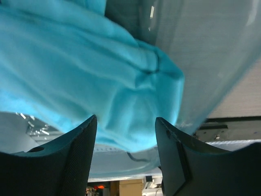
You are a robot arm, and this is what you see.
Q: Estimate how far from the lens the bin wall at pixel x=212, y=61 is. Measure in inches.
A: Approximately 8 in.
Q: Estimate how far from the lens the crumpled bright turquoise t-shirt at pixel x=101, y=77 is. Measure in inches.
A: Approximately 6 in.
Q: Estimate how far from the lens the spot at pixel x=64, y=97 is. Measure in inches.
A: Approximately 6 in.
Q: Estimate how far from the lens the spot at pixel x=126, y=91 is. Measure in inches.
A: Approximately 6 in.
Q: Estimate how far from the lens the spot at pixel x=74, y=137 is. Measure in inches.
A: Approximately 4 in.
